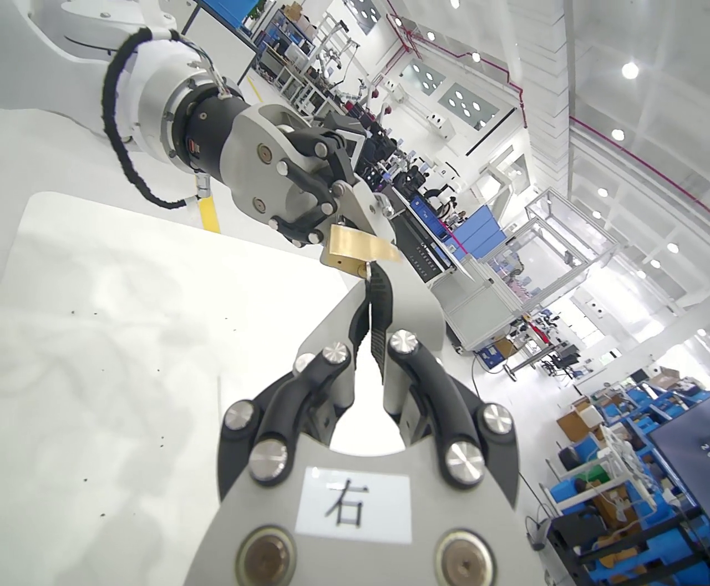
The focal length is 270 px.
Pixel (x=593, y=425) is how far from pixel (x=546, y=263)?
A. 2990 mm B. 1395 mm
A
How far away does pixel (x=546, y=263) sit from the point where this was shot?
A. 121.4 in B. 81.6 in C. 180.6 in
A
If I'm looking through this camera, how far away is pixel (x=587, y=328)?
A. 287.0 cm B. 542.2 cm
B
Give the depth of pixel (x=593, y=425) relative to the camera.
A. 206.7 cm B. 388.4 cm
B
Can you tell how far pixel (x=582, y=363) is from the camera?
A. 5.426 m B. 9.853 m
A
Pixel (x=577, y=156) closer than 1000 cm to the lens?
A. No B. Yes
B
